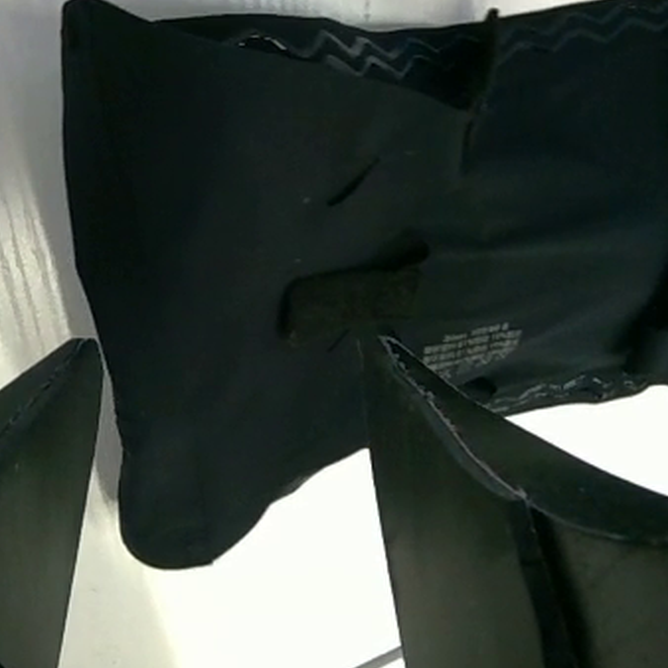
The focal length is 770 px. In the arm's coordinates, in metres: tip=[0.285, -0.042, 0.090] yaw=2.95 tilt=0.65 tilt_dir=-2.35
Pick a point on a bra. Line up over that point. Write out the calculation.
Bra: pixel (372, 220)
Going straight down, the gripper lands at: (160, 282)
Gap right in the image: about 0.065 m
Gap up in the image: about 0.006 m
Image right, in the arm's axes = (cos(yaw), sin(yaw)) = (cos(2.95), sin(2.95)) = (-0.982, 0.190)
Image up, in the arm's axes = (-sin(yaw), cos(yaw)) = (-0.190, -0.982)
Move = gap right * image right + gap up * image up = 0.065 * (-0.982, 0.190) + 0.006 * (-0.190, -0.982) = (-0.065, 0.006) m
Goal = tip + move = (0.285, -0.042) + (-0.065, 0.006) = (0.220, -0.036) m
Distance to move = sqrt((-0.065)^2 + 0.006^2) = 0.065 m
Lined up to begin with (within 0.02 m)? 0.065 >= 0.02, so no
